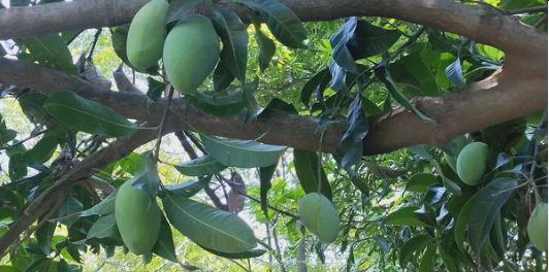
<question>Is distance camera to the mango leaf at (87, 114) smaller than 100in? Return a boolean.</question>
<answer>true</answer>
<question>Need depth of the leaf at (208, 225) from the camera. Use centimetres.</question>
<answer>159.7cm</answer>
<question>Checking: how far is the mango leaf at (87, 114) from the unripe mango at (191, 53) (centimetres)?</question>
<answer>31.9cm</answer>
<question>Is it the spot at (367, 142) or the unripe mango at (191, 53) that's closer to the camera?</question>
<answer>the unripe mango at (191, 53)</answer>
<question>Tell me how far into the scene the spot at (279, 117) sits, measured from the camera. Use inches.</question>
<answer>73.3in</answer>
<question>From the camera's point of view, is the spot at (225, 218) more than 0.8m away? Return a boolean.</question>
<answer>true</answer>
